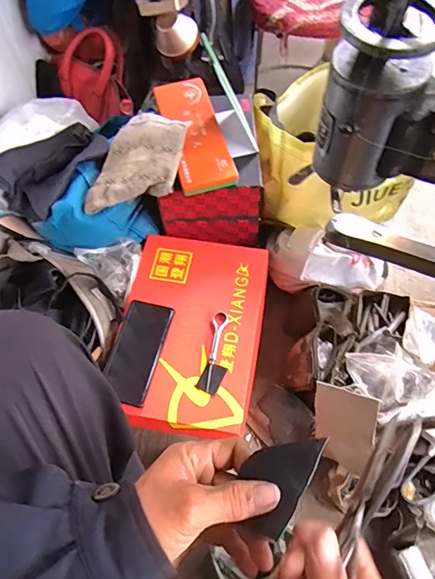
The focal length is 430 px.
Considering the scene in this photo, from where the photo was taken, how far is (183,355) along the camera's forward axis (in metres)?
0.65

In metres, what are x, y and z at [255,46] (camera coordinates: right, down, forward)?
(0.083, -0.539, 0.946)

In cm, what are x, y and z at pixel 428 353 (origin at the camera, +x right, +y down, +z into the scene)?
(31.8, 9.7, 64.3)

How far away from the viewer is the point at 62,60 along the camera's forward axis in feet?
2.85

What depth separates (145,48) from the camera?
853mm

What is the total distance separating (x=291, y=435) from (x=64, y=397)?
17.09 inches

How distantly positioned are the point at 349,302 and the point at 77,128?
0.56 meters

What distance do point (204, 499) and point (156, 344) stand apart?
393mm

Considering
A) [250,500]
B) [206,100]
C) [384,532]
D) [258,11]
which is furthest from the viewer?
[258,11]

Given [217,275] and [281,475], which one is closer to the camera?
[281,475]

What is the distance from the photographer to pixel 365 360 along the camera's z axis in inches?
25.03

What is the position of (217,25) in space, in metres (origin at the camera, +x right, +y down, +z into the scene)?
(-0.001, -0.506, 0.816)

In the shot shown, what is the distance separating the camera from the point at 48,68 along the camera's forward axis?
906 mm

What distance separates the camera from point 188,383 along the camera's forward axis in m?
0.63

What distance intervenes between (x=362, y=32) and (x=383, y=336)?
52.6cm

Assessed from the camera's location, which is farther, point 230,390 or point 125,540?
point 230,390

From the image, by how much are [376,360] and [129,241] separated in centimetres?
44.1

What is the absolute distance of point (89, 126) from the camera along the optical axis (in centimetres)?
77.5

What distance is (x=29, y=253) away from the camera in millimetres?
709

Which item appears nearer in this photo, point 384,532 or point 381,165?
point 381,165

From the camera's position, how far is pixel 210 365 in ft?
2.10

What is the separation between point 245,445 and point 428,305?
0.54 metres

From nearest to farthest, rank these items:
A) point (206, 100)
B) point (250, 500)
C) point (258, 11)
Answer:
point (250, 500)
point (206, 100)
point (258, 11)
